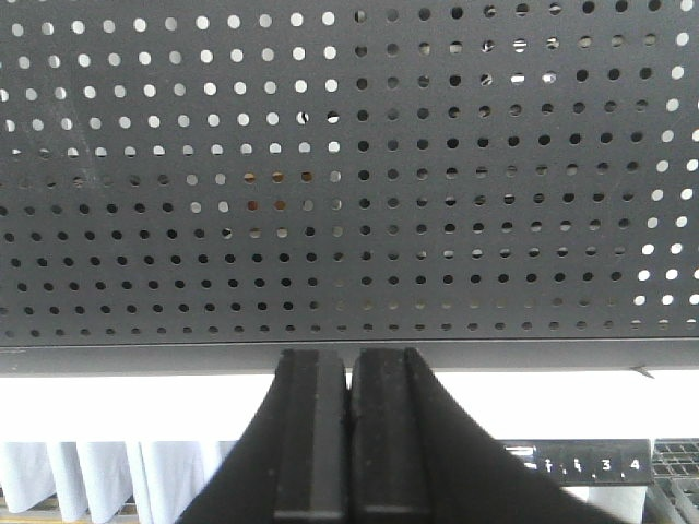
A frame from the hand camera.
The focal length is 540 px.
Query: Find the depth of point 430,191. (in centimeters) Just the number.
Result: 29.8
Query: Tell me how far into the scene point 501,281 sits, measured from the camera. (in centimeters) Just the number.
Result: 32.0
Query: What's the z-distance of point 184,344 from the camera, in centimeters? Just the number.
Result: 34.3
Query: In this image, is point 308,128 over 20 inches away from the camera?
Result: No
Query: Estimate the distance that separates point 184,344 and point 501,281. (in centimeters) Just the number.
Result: 19.9
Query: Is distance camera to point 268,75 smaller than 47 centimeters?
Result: Yes
